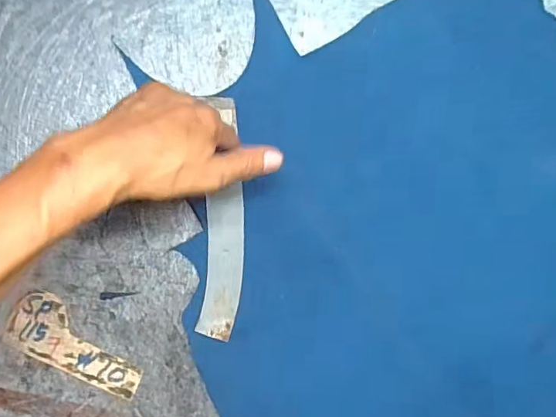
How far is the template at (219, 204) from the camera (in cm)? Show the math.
Opposite edges: (226, 97), (218, 340)
True span ≈ 21.4 cm
Apparent span = sqrt((226 - 218)^2 + (340 - 97)^2) = 243 px
Focal length ≈ 480 px
Depth = focal length * true span / apparent span = 480 * 21.4 / 243 = 42.3 cm
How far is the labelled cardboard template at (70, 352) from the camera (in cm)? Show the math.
Opposite edges: (18, 299), (129, 399)
True span ≈ 13.3 cm
Apparent span = sqrt((129 - 18)^2 + (399 - 299)^2) = 149 px
Depth = focal length * true span / apparent span = 480 * 13.3 / 149 = 42.8 cm
